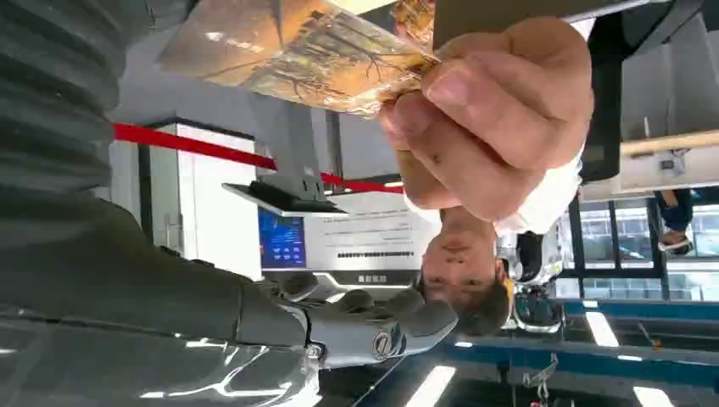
lens-to-point (271, 119) distance	4.7 feet
point (544, 308) z distance from camera	6.1 feet
point-to-point distance point (544, 308)–point (271, 119)	5.3 feet
